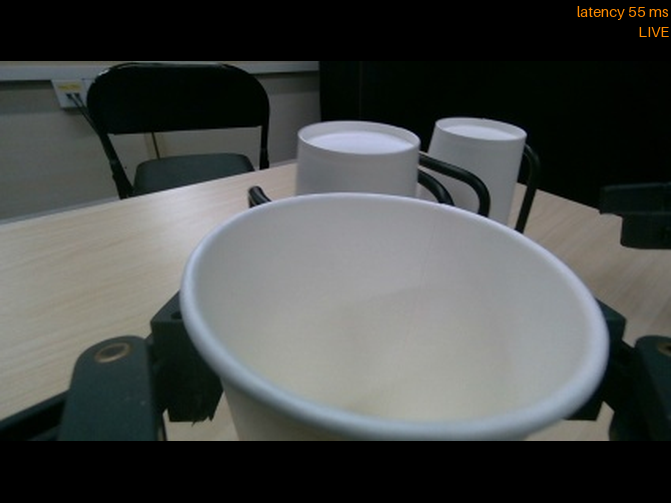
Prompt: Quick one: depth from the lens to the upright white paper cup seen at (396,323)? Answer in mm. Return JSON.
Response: {"estimate_mm": 101}

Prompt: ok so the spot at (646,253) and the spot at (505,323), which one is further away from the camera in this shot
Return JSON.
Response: {"estimate": "spot at (646,253)"}

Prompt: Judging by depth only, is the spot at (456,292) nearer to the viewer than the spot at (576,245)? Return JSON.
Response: {"estimate": true}

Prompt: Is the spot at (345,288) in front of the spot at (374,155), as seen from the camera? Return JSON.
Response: {"estimate": true}

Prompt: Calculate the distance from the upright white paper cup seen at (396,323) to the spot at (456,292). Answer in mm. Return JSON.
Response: {"estimate_mm": 19}

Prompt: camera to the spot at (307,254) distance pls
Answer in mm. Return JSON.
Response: {"estimate_mm": 92}

